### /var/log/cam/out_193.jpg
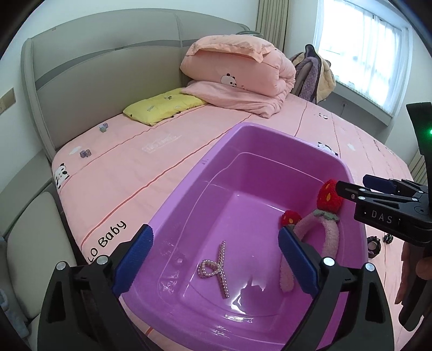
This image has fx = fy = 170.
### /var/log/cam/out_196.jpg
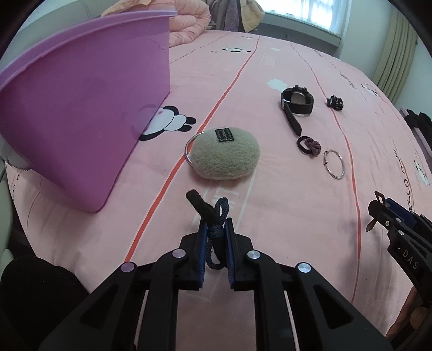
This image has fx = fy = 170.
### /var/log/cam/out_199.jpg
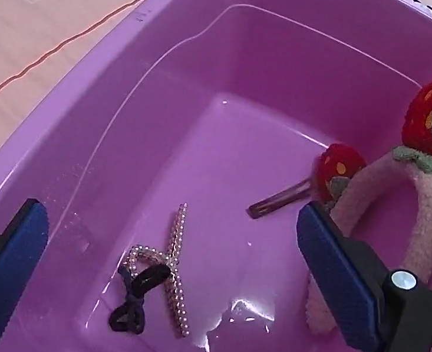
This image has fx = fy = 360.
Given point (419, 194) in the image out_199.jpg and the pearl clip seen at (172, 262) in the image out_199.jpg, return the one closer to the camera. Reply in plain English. For point (419, 194) in the image out_199.jpg versus the pearl clip seen at (172, 262) in the image out_199.jpg, closer to the camera is point (419, 194) in the image out_199.jpg.
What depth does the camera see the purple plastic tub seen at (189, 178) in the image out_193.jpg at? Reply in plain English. The purple plastic tub seen at (189, 178) in the image out_193.jpg sits 19.7 cm from the camera.
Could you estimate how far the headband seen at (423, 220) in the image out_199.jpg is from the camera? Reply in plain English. The range from the camera to the headband seen at (423, 220) in the image out_199.jpg is 20.9 cm.
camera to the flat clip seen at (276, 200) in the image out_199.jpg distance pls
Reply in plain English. From the lens, the flat clip seen at (276, 200) in the image out_199.jpg is about 35.7 cm away.
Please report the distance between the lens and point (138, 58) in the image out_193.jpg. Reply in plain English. The distance from the camera to point (138, 58) in the image out_193.jpg comes out to 61.5 cm.
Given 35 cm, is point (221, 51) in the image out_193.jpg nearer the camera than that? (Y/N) N
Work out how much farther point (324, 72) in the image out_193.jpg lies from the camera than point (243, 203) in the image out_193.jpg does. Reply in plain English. The depth gap between point (243, 203) in the image out_193.jpg and the farther point (324, 72) in the image out_193.jpg is 77.6 cm.
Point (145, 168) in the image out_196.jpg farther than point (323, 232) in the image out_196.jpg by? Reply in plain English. The range offset of point (145, 168) in the image out_196.jpg beyond point (323, 232) in the image out_196.jpg is 4.7 cm.
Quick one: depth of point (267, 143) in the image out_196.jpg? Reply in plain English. The camera sees point (267, 143) in the image out_196.jpg at a depth of 22.3 cm.
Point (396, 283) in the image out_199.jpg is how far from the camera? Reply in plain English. The distance from the camera to point (396, 283) in the image out_199.jpg is 7.6 cm.
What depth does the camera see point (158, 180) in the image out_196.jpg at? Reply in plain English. The estimated depth of point (158, 180) in the image out_196.jpg from the camera is 18.8 cm.
